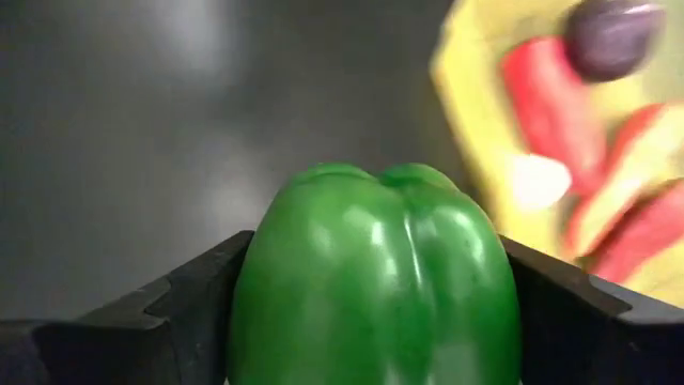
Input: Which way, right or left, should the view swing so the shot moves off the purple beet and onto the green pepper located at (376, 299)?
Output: Left.
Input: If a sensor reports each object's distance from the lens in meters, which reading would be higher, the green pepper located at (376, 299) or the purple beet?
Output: The purple beet.
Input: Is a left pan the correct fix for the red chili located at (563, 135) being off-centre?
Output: No.
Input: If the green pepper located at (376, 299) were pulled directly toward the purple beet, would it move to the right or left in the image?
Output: Right.
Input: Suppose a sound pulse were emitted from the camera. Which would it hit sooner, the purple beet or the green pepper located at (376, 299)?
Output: The green pepper.
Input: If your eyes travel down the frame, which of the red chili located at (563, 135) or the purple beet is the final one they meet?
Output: The red chili.
